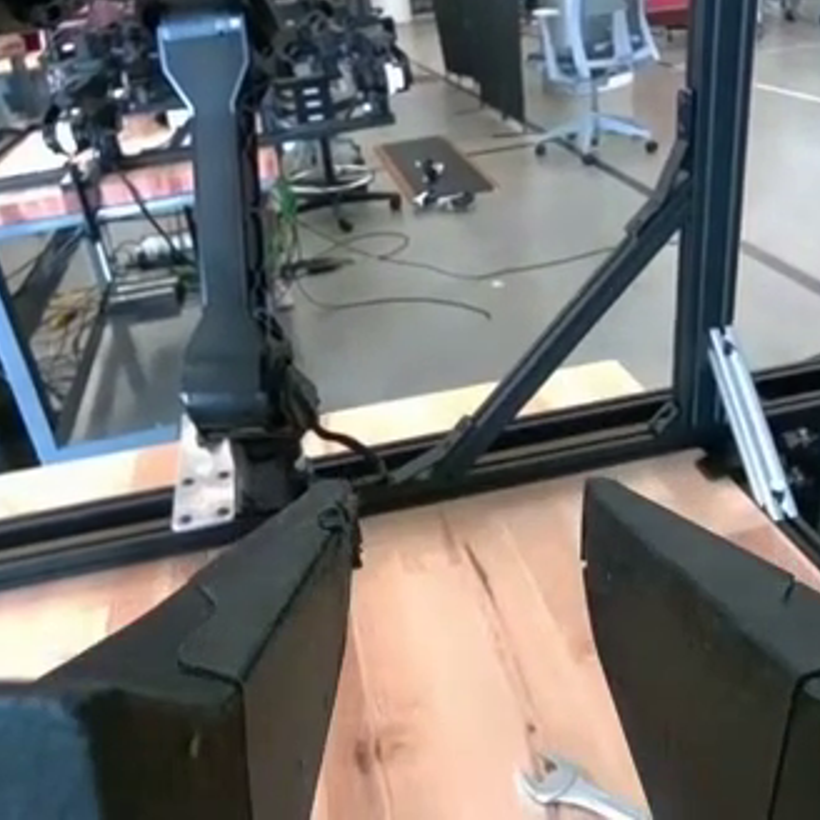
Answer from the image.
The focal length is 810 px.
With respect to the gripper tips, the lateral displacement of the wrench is 76 mm to the right.
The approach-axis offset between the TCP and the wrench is 235 mm.
